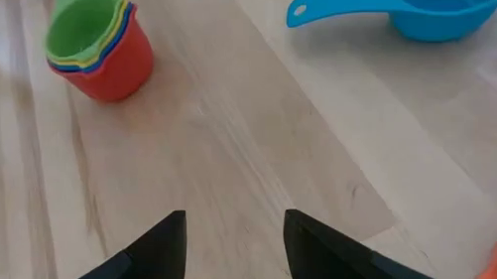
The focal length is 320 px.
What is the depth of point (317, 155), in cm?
21.6
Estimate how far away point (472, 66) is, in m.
0.204
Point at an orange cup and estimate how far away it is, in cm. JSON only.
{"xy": [120, 75], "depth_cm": 26.4}
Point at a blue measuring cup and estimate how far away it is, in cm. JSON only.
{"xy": [435, 13], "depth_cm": 19.1}
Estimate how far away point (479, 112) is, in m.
0.192
